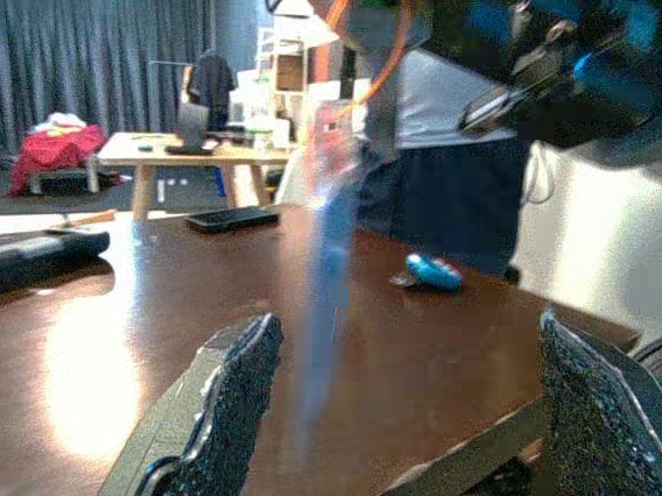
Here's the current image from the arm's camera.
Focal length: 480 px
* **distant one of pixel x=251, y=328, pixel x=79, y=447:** pixel x=79, y=447
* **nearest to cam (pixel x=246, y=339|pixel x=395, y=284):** pixel x=246, y=339
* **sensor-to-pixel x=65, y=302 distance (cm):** 45.5
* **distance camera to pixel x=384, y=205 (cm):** 86.3
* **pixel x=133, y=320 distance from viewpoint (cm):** 42.8
